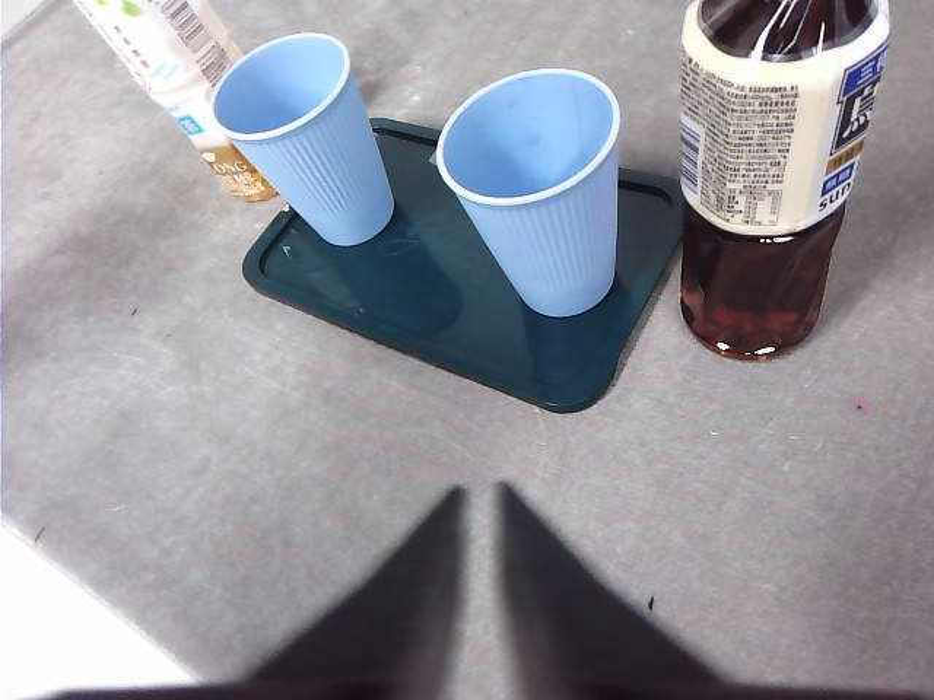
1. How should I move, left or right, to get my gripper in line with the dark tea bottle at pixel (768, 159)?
right
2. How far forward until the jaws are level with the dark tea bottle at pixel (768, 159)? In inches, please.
4.3 inches
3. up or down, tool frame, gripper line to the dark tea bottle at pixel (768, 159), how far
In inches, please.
up: 2.1 inches
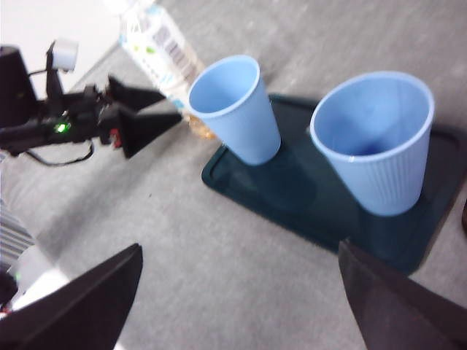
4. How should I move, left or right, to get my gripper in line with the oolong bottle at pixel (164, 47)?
left
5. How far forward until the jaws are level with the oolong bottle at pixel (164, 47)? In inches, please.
11.4 inches
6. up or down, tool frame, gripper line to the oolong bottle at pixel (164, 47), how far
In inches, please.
up: 2.8 inches
